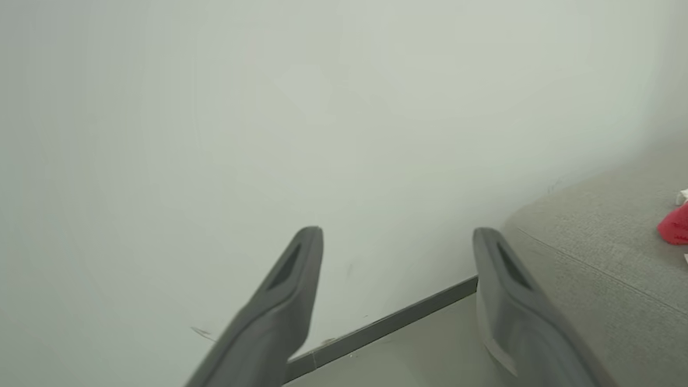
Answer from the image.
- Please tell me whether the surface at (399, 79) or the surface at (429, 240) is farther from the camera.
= surface at (429, 240)
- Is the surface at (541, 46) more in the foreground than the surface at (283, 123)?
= No.
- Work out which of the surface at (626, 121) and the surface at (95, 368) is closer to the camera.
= surface at (95, 368)
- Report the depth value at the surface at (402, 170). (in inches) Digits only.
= 27.6
